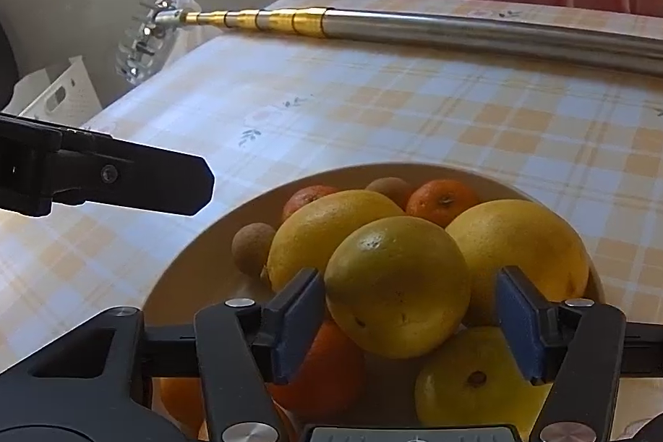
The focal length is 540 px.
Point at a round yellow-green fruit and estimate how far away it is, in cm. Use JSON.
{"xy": [397, 280], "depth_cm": 13.1}
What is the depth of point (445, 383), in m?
0.143
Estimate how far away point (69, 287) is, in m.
0.276
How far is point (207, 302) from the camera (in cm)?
24.2
